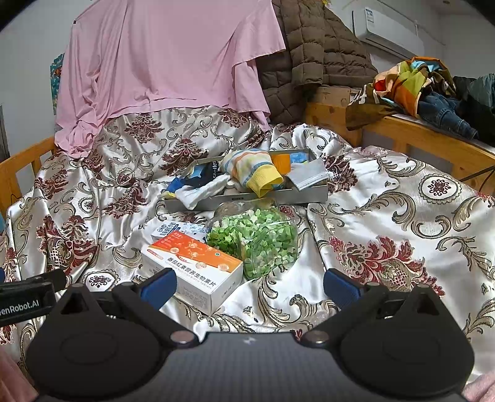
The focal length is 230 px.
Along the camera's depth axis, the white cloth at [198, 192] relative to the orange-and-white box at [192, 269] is farther.
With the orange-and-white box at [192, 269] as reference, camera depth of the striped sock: farther.
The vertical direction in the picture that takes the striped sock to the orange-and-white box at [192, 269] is down.
